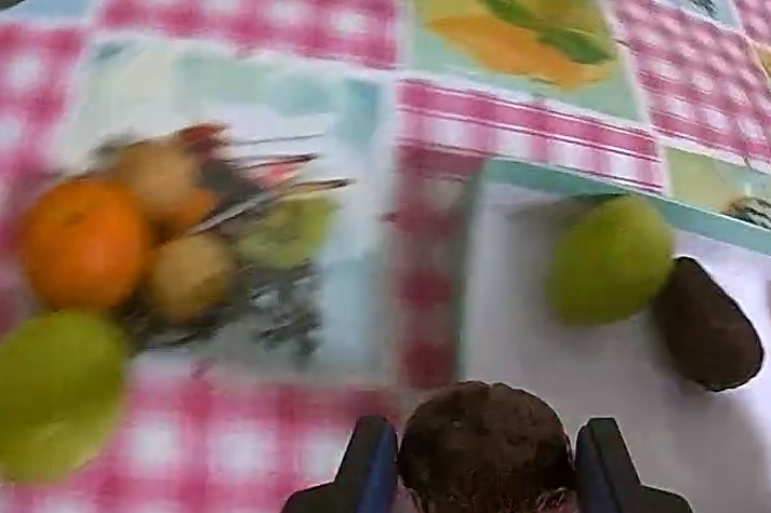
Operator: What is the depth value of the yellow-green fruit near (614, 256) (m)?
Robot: I'd estimate 0.220 metres.
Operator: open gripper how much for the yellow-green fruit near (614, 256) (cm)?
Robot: Something like 4.3 centimetres.
